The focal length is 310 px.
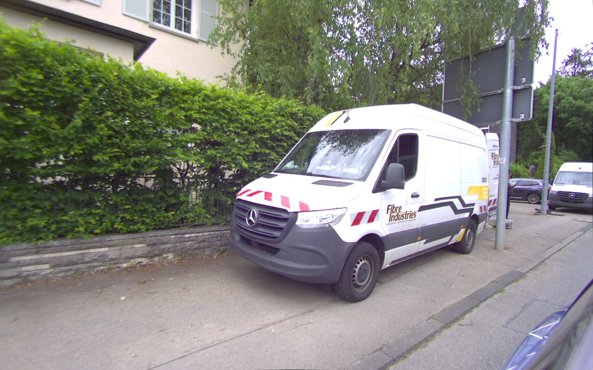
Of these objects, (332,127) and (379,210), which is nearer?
(379,210)

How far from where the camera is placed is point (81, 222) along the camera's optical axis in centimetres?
398

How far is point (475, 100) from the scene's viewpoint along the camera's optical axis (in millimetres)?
6989

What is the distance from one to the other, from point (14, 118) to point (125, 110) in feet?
3.52

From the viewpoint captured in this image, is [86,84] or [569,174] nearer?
[86,84]

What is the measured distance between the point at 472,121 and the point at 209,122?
5021mm

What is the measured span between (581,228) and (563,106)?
3643 centimetres

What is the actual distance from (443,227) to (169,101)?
464 cm

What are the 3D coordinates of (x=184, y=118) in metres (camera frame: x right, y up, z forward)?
(-1.58, 0.90, 4.51)

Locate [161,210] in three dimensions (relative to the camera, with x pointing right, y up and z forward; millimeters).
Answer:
(-2018, -429, 4733)

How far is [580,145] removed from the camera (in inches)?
1477

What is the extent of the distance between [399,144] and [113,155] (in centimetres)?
412

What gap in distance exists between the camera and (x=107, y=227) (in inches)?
166

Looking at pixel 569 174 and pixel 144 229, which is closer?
pixel 144 229

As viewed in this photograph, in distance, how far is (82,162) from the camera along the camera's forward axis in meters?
3.84

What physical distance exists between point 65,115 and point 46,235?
4.80 ft

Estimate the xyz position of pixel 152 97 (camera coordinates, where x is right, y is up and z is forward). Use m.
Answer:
(-2.03, 1.17, 4.46)

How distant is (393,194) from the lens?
3930mm

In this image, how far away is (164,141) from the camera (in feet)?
14.3

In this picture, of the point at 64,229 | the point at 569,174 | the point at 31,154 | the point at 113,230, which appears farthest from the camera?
the point at 569,174

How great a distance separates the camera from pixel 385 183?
374cm

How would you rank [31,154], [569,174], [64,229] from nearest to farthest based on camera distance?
[31,154] < [64,229] < [569,174]

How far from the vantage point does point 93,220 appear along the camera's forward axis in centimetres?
405
